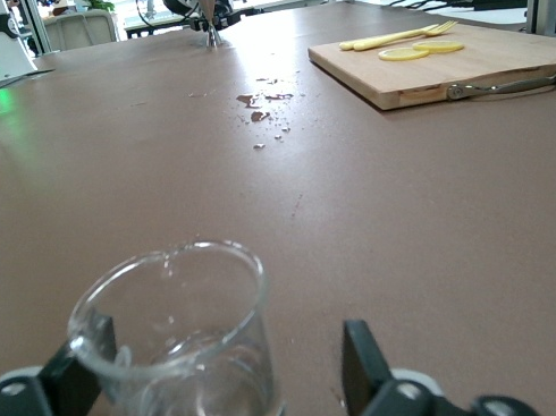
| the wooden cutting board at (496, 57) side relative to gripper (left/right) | Right. |
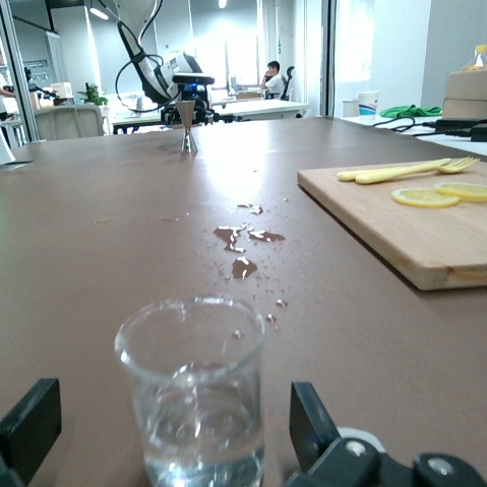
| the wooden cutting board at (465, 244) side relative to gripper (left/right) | Right. |
